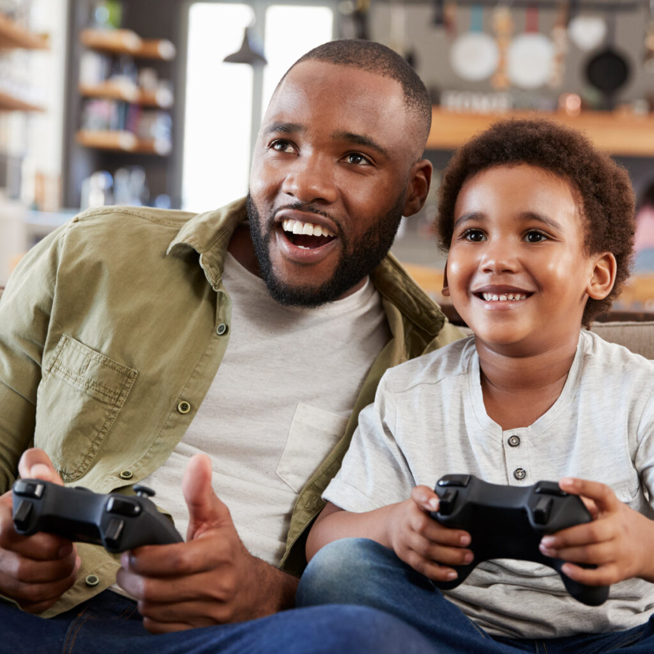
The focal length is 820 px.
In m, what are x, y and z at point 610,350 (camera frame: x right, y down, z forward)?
(0.42, 0.03, 1.20)

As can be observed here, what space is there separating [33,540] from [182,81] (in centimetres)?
617

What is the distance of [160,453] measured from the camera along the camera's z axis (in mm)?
1210

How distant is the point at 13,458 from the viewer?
123 centimetres

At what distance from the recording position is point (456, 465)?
1129 millimetres

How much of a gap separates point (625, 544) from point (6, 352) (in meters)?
0.93

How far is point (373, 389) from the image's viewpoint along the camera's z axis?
133 cm

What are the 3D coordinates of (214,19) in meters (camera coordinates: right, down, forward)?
(-0.91, -2.49, 6.64)

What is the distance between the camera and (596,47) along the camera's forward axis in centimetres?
607

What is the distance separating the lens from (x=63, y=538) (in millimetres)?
889

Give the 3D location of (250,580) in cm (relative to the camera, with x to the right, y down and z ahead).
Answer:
(-9, 31, 98)

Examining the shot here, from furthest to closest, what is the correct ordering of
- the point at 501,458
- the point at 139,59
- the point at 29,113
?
1. the point at 139,59
2. the point at 29,113
3. the point at 501,458

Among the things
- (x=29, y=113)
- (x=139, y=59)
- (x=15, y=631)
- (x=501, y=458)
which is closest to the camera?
(x=15, y=631)

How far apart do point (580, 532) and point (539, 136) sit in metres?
0.63

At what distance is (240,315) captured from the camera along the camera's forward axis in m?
1.36

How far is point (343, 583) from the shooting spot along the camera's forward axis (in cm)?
94

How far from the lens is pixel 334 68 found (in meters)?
1.35

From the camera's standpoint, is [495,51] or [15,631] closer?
[15,631]

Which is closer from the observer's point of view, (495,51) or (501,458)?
(501,458)

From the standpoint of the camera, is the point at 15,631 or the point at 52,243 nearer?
the point at 15,631

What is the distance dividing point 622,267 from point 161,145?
5.63 meters

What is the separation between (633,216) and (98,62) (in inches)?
220

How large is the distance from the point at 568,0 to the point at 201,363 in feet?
16.7
